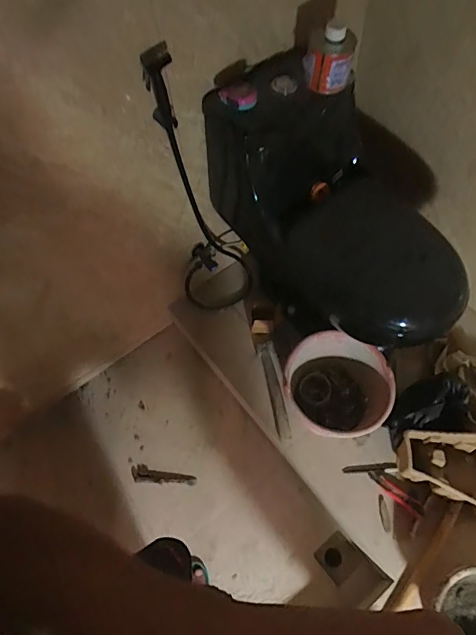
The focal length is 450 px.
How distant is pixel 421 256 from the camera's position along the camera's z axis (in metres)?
1.025

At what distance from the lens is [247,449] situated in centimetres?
136.4

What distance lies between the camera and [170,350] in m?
1.469

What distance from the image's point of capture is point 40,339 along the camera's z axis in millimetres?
1292

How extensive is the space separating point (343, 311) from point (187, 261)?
48.9cm

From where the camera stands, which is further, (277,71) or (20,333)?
(20,333)

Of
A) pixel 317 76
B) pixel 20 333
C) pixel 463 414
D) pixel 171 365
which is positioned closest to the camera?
pixel 317 76

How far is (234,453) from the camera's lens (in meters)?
1.367

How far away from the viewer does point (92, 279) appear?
130.3 centimetres

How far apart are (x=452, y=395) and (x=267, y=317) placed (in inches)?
21.46

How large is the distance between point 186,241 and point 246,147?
0.350 m

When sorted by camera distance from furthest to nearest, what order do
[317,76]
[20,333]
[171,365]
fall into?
[171,365], [20,333], [317,76]

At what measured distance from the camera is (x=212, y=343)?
141.8 centimetres

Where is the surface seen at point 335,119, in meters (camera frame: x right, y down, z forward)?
(0.233, -0.470, 1.061)

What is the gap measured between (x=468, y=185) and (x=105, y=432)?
1.271 meters

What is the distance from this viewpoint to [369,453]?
3.949 ft

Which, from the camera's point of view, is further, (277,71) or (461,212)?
(461,212)

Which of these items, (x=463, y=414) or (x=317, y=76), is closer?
(x=317, y=76)

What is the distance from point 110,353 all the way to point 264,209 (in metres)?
0.674

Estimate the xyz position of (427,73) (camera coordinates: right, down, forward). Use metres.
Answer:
(0.476, -0.612, 1.120)

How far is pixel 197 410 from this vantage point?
1381mm

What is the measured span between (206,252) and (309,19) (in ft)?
2.080

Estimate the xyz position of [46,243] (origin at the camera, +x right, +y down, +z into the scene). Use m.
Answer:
(-0.496, -0.192, 1.154)
